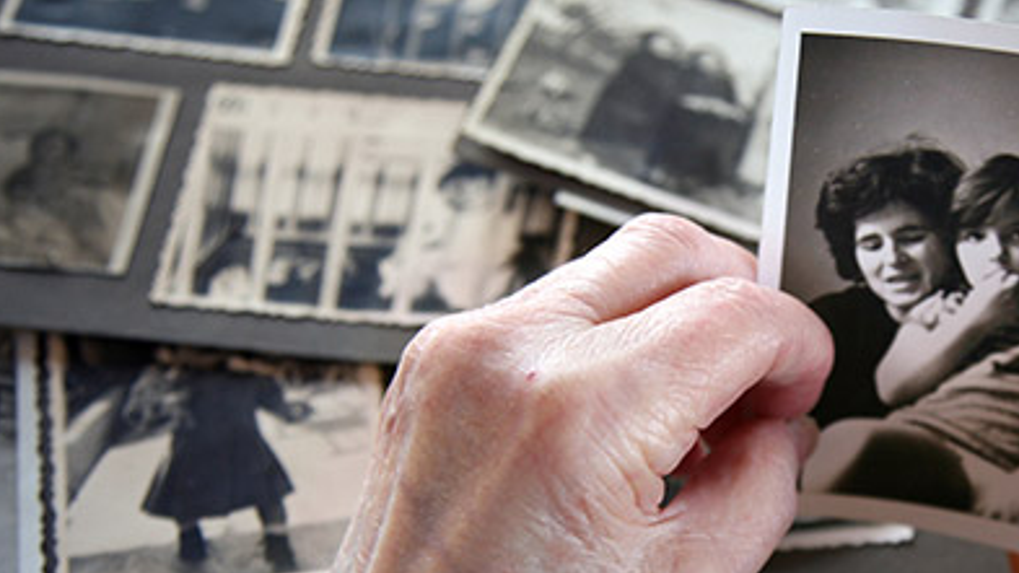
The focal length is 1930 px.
1. How much distance separates the camera from the faded photo seen at (346, 211), in centimeters?
Maybe 43.9 cm.
2. How much distance separates the camera from the black and white photograph seen at (968, 260), in centimeters?
Maybe 36.6 cm.
3. How much distance separates the camera from the surface at (825, 125), in centimeters?
Maybe 35.9 cm.
4. How much distance separates the camera from the surface at (633, 47), in centimeters?
Maybe 45.6 cm.
5. How much distance separates the camera from the surface at (517, 335), in centimeters?
Maybe 33.2 cm.
6. How much distance separates the camera from the surface at (945, 42), in centimeters?
Maybe 35.2 cm.
7. Measure how far the black and white photograph seen at (968, 260) and the faded photo seen at (346, 211) are from each other. (Unit: centimeters)
That's roughly 15.1 cm.
